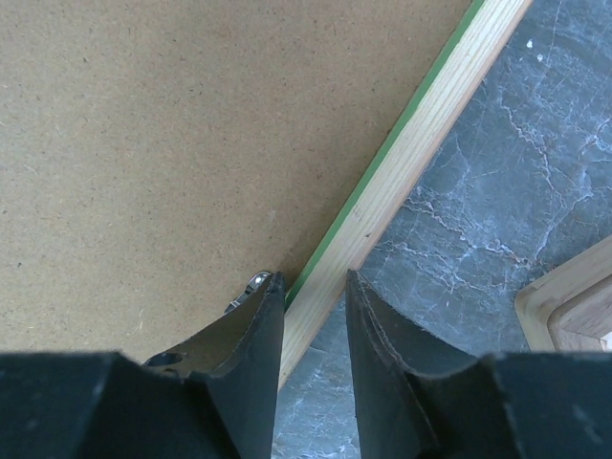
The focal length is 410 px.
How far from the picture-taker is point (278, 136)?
5.59 inches

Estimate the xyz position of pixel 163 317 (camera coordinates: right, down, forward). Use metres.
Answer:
(-0.051, 0.032, 0.151)

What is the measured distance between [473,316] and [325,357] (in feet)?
0.234

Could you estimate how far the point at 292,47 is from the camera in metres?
0.136

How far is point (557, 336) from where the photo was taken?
169 mm

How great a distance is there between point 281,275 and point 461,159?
0.089 metres

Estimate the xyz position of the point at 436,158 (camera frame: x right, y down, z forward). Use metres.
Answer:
(0.053, -0.029, 0.165)

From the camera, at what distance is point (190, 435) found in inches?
2.01

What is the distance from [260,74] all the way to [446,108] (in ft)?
0.209

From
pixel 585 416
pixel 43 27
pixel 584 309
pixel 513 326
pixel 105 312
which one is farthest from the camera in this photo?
pixel 513 326

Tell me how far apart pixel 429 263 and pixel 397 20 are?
0.316ft

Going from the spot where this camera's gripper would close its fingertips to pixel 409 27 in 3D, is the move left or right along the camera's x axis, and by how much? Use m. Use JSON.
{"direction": "right", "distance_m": 0.033}

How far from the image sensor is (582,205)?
0.184 m

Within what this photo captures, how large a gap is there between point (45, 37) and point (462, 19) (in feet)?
0.431

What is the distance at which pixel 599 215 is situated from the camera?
0.187 metres

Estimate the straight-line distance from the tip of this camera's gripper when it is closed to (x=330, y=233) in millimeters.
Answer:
17

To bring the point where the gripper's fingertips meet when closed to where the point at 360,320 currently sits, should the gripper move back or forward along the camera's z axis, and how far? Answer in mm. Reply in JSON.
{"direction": "back", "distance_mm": 52}

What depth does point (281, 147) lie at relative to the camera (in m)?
0.143

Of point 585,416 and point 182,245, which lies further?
point 182,245

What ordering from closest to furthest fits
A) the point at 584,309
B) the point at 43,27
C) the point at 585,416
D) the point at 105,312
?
the point at 585,416
the point at 43,27
the point at 105,312
the point at 584,309

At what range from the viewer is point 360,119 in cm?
14.6

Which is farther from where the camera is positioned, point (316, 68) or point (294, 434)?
point (294, 434)

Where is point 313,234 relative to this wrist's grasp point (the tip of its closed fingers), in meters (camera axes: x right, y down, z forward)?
(0.000, -0.016, 0.004)

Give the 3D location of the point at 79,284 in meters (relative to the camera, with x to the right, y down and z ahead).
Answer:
(-0.076, 0.019, 0.141)

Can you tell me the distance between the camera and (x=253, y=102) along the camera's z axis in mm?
138

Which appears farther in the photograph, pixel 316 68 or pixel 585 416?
pixel 316 68

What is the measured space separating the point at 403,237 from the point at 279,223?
5.5 centimetres
